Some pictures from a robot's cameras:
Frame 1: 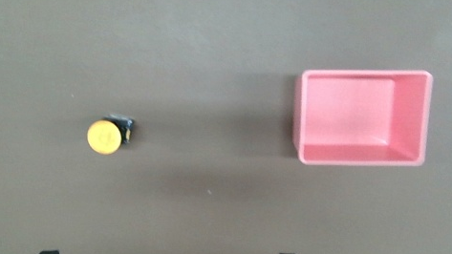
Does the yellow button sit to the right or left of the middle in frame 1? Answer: left
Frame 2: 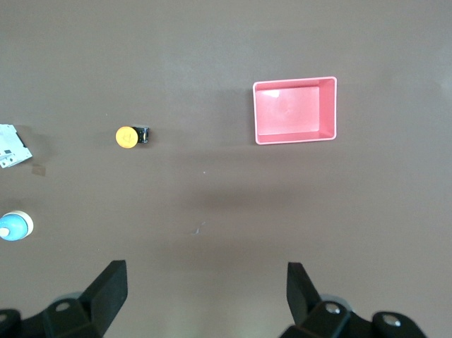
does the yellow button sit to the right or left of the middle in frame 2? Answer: left
